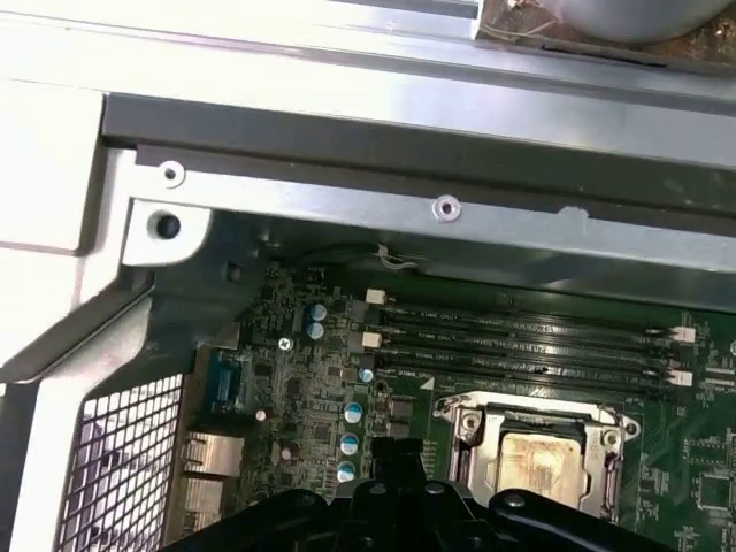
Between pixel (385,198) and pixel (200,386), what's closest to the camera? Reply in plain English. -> That's pixel (385,198).
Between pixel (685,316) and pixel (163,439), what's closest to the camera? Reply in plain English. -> That's pixel (163,439).
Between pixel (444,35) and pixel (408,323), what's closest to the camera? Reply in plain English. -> That's pixel (408,323).
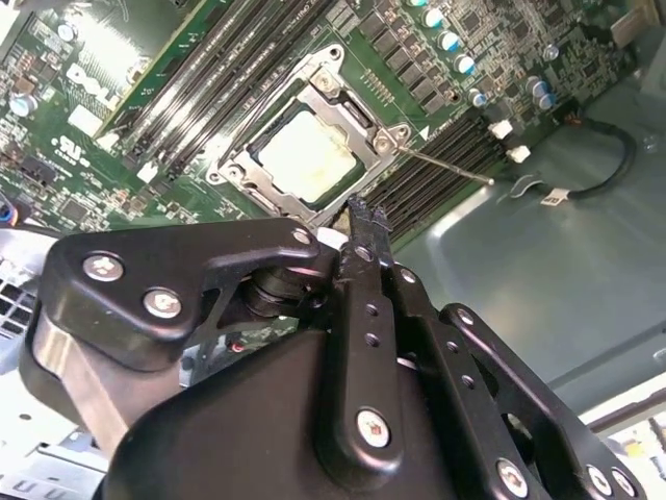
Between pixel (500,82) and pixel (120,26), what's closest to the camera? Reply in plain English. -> That's pixel (120,26).
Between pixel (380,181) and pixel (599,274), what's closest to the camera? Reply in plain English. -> That's pixel (599,274).
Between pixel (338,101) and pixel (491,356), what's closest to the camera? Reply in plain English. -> That's pixel (491,356).
